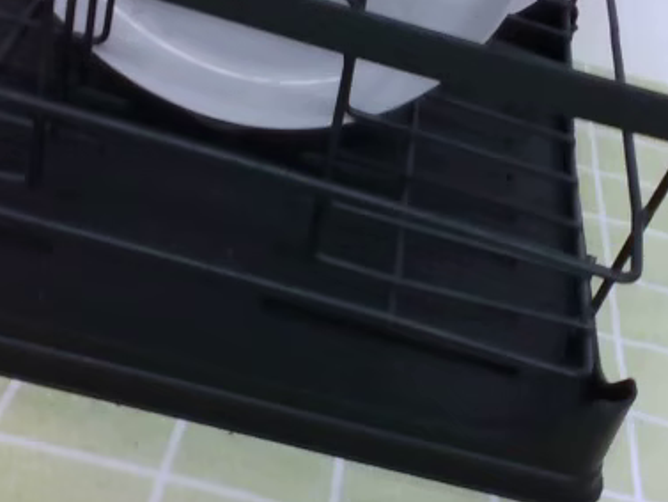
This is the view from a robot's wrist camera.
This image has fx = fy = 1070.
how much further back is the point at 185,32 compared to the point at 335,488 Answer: 3.7 in
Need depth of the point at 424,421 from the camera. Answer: 12.5 in
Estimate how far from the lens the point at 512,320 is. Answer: 14.0 in
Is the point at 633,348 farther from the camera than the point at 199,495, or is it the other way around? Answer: The point at 633,348
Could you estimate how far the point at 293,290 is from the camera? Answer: 13.1 in
